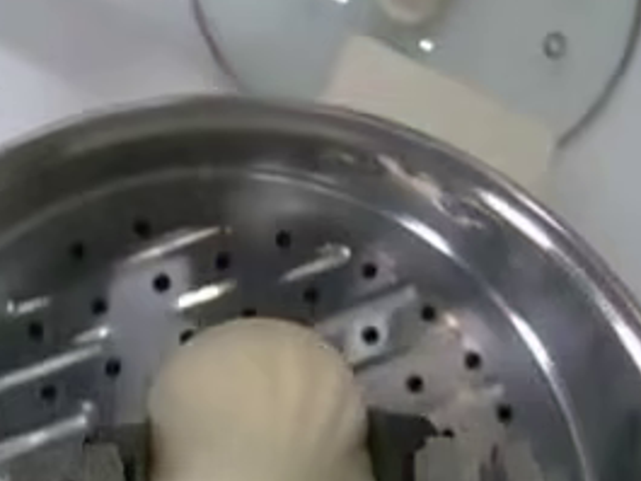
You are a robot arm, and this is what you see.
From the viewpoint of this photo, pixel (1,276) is 0.281 m away.
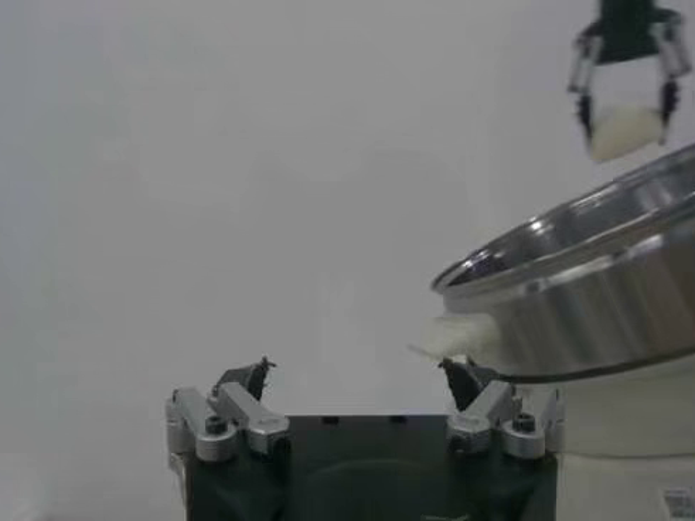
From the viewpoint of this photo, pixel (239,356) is 0.650 m away.
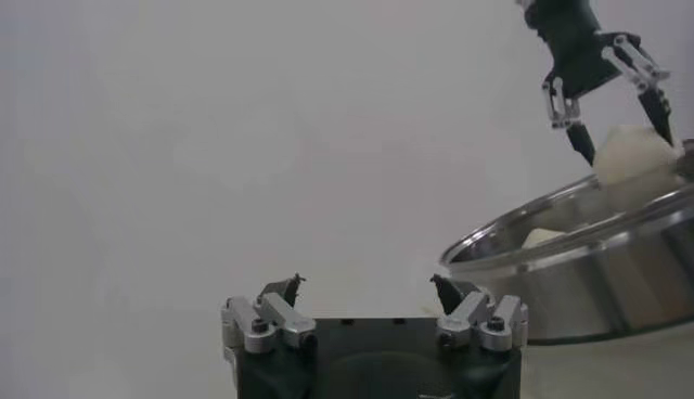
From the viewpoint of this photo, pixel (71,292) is 0.619 m away.
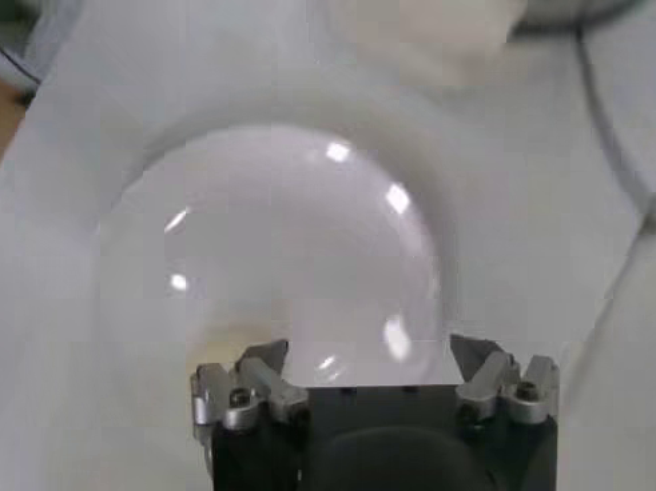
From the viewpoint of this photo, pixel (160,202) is 0.405 m away.
